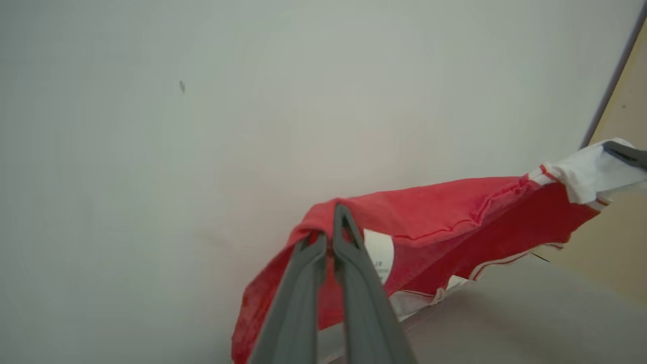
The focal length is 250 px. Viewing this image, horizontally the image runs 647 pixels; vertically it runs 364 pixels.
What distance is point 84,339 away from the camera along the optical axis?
9.17 inches

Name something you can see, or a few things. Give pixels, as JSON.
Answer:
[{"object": "shirt", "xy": [430, 212]}]

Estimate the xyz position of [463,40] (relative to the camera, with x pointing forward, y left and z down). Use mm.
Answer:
(371, -209, -202)

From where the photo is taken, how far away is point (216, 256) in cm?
27.8

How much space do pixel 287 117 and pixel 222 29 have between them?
98mm

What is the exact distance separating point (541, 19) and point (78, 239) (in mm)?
762

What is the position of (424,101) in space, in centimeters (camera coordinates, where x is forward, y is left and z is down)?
(36.7, -14.7, -10.7)

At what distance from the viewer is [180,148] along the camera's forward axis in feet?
0.746

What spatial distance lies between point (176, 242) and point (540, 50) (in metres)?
0.710

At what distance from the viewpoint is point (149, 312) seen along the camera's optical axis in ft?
0.848

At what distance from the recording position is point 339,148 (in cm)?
31.6

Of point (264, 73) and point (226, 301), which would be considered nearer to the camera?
point (264, 73)

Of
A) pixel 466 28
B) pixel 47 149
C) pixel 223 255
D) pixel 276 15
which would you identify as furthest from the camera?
pixel 466 28

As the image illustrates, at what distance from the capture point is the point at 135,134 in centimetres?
20.7

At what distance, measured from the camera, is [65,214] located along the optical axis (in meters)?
0.198

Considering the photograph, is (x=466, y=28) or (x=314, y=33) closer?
(x=314, y=33)

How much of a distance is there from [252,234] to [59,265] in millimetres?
170

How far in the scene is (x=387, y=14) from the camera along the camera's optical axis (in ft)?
0.963
